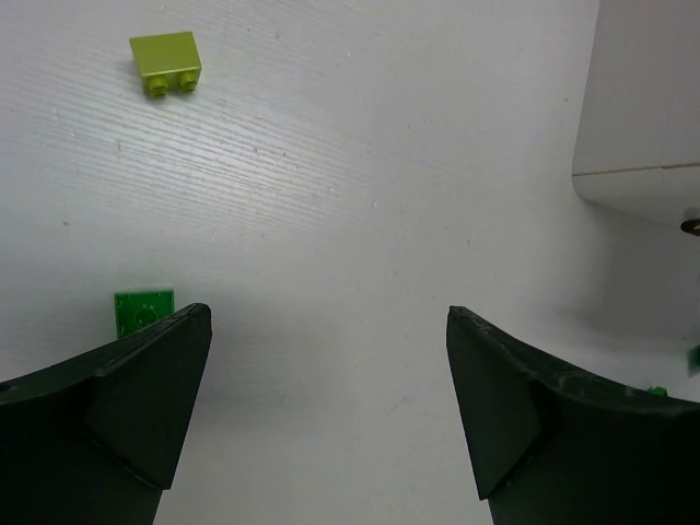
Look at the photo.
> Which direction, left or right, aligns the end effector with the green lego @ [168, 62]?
left
